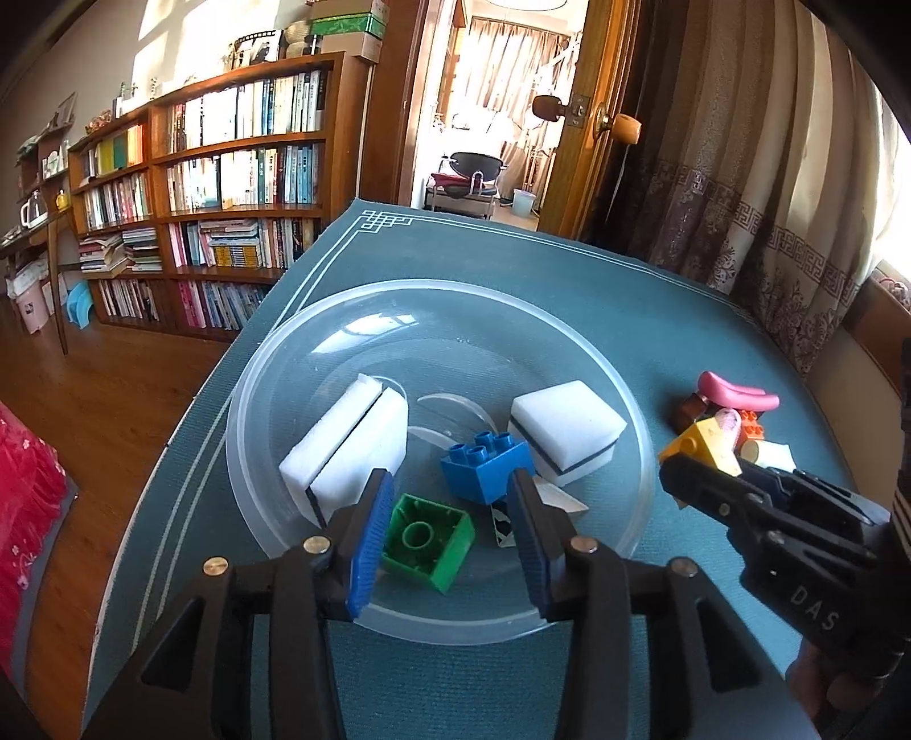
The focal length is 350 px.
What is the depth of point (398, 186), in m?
1.071
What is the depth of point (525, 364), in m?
0.245
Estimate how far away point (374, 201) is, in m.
1.084
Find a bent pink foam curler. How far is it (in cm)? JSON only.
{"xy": [713, 386], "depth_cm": 22.0}
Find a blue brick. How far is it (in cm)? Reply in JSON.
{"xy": [476, 471], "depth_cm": 14.2}
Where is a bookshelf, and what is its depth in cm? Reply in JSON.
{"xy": [229, 281], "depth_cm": 112.5}
